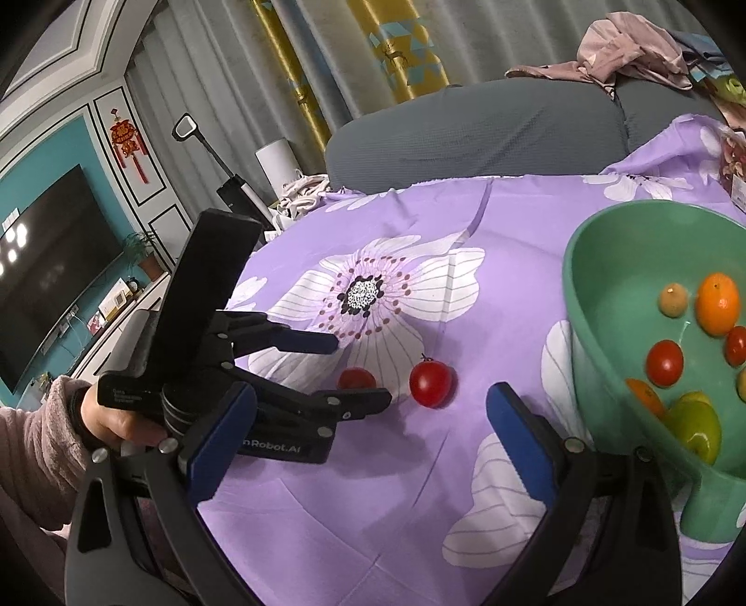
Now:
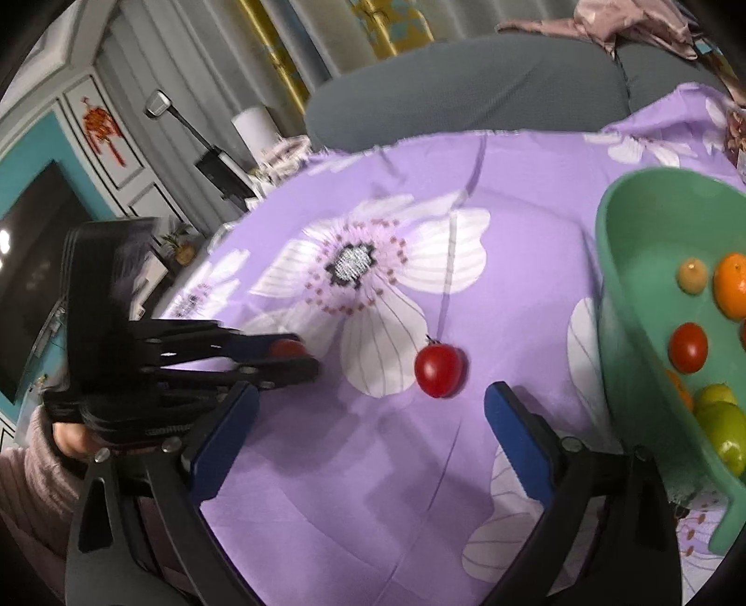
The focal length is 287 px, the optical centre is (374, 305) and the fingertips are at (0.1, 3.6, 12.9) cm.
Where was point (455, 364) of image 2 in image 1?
[445, 379]
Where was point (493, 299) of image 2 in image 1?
[482, 325]
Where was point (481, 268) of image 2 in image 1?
[474, 298]
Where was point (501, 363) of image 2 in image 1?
[485, 378]
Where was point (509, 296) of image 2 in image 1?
[496, 322]
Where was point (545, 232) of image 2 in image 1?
[531, 267]
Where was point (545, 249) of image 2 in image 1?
[530, 281]
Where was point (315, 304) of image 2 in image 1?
[327, 328]
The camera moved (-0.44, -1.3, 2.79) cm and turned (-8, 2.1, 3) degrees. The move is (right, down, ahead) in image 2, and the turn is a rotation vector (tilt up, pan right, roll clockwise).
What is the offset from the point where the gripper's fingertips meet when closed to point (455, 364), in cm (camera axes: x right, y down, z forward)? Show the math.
Match in image 1: (445, 379)
Lens distortion: small
Without the rotation = (445, 379) rotated by (8, -2.1, -3) degrees = (435, 334)
Shift in y = 334 − 364 = -30 px
Pixels from centre = 334 − 305 = 29 px
Depth = (focal length × move down − pixels from centre × move ahead) / shift = (287 × (-1.3) − 29 × 2.79) / (-30) = (-373.1 − 80.91) / (-30) = -454.01 / (-30) = 15.1 cm
Right of the camera ≈ 4.4 cm
Down from the camera ≈ 3.3 cm
From the fingertips = (right, down, depth) − fingertips = (4.4, 3.3, 15.1) − (0.1, 3.6, 12.9) = (4.3, -0.3, 2.2) cm
Between the fingers? no
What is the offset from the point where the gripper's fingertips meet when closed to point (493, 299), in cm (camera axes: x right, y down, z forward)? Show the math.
Match in image 1: (482, 325)
Lens distortion: small
Without the rotation = (482, 325) rotated by (8, -2.1, -3) degrees = (470, 280)
Shift in x = 470 − 493 = -23 px
Pixels from centre = 470 − 374 = 96 px
Depth = (focal length × move right − pixels from centre × move ahead) / shift = (287 × (-0.44) − 96 × 2.79) / (-23) = (-126.28 − 267.84) / (-23) = -394.12 / (-23) = 17.1 cm
Right of the camera ≈ 7.5 cm
Down from the camera ≈ -0.4 cm
From the fingertips = (right, down, depth) − fingertips = (7.5, -0.4, 17.1) − (0.1, 3.6, 12.9) = (7.4, -4.0, 4.2) cm
Between the fingers? no
